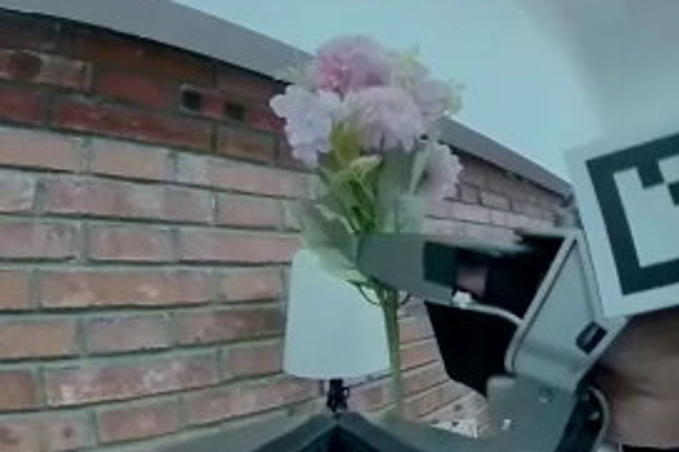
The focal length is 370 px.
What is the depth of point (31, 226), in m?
0.38
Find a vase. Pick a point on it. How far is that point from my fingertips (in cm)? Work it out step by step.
Where the fingertips would meet: pixel (363, 417), depth ≈ 11.0 cm
Vase: pixel (330, 315), depth ≈ 49.0 cm
Forward = object depth − fingertip depth = 49.0 − 11.0 = 38.0 cm
Right of the fingertips ≈ -1.7 cm
Down from the fingertips ≈ 4.1 cm
Straight-line distance = √(forward² + right² + down²) = √(38.0² + (-1.7)² + 4.1²) = 38.3 cm
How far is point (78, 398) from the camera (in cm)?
39.2
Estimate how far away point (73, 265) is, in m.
0.41
